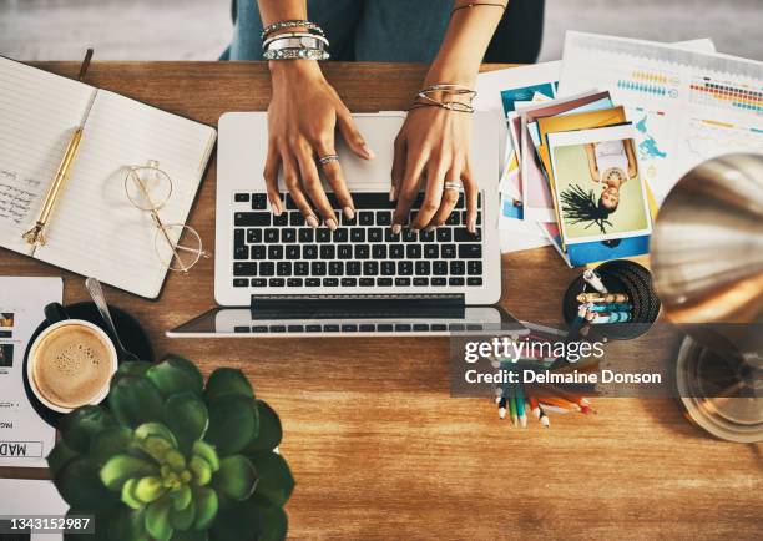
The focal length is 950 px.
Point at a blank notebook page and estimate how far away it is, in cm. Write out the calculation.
Location: (105, 202)
Edge pixels: (90, 274), (157, 110)
Apparent size = √((157 − 90)² + (274 − 110)²) = 177 px
Actual size ≈ 20.0 cm
Depth = focal length × actual size / apparent size = 950 × 20.0 / 177 = 107.3 cm
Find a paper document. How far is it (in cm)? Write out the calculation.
Location: (672, 100)
Edge pixels: (565, 55), (762, 137)
Apparent size = √((762 − 565)² + (137 − 55)²) = 213 px
Actual size ≈ 25.0 cm
Depth = focal length × actual size / apparent size = 950 × 25.0 / 213 = 111.5 cm
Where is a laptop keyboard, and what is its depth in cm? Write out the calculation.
Location: (350, 247)
Edge pixels: (233, 244), (480, 252)
Apparent size = √((480 − 233)² + (252 − 244)²) = 247 px
Actual size ≈ 27.1 cm
Depth = focal length × actual size / apparent size = 950 × 27.1 / 247 = 104.2 cm
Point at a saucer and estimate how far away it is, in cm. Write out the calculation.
Location: (94, 317)
Edge pixels: (26, 393), (132, 317)
Apparent size = √((132 − 26)² + (393 − 317)²) = 130 px
Actual size ≈ 14.3 cm
Depth = focal length × actual size / apparent size = 950 × 14.3 / 130 = 104.5 cm
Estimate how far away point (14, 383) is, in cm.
105.4
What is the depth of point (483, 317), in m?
1.03
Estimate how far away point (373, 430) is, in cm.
104.9
